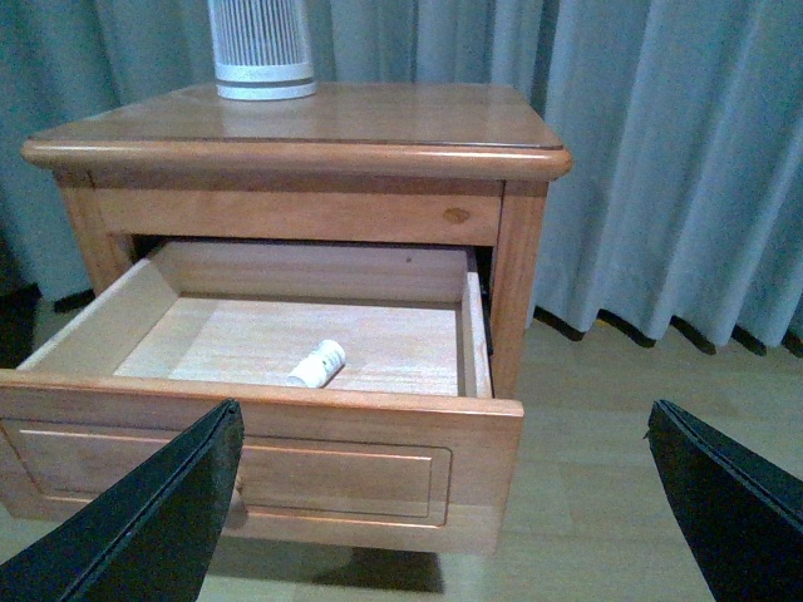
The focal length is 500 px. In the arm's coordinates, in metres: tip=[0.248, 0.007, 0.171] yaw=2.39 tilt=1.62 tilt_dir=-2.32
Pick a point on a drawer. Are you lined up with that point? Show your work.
Drawer: at (364, 433)
Going straight down, the gripper lands: below the image
Gap right in the image ≈ -0.035 m
Gap up in the image ≈ 0.155 m
Image right, in the arm's axes = (cos(yaw), sin(yaw)) = (cos(2.39), sin(2.39)) = (-0.731, 0.683)
Image up, in the arm's axes = (-sin(yaw), cos(yaw)) = (-0.683, -0.731)
Move = gap right × image right + gap up × image up = -0.035 × (-0.731, 0.683) + 0.155 × (-0.683, -0.731) = (-0.080, -0.137) m
Target = tip + move = (0.248, 0.007) + (-0.080, -0.137) = (0.168, -0.130) m
Distance to move = √((-0.080)² + (-0.137)²) = 0.159 m
Lined up (within 0.02 m)? 0.159 ≥ 0.02, so no
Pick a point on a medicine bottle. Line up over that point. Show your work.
Medicine bottle: at (318, 365)
Going straight down, the gripper lands: below the image
Gap right in the image ≈ -0.091 m
Gap up in the image ≈ 0.301 m
Image right, in the arm's axes = (cos(yaw), sin(yaw)) = (cos(2.39), sin(2.39)) = (-0.731, 0.683)
Image up, in the arm's axes = (-sin(yaw), cos(yaw)) = (-0.683, -0.731)
Move = gap right × image right + gap up × image up = -0.091 × (-0.731, 0.683) + 0.301 × (-0.683, -0.731) = (-0.139, -0.282) m
Target = tip + move = (0.248, 0.007) + (-0.139, -0.282) = (0.109, -0.275) m
Distance to move = √((-0.139)² + (-0.282)²) = 0.314 m
Already lined up (within 0.02 m)? 0.314 ≥ 0.02, so no
